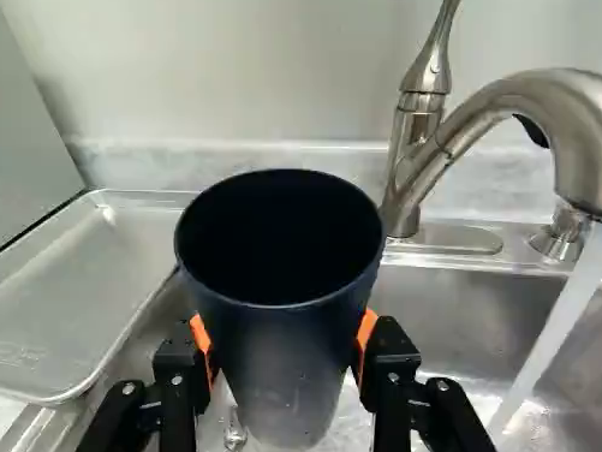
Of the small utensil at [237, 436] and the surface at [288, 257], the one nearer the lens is the surface at [288, 257].
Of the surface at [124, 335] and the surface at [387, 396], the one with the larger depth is the surface at [124, 335].
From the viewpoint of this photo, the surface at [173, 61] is 41 cm away.
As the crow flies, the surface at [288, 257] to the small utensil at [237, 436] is 35 cm.
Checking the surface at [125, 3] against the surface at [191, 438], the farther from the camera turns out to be the surface at [125, 3].
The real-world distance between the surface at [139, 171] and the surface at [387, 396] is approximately 49 cm.
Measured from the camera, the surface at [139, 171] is 47 cm away.
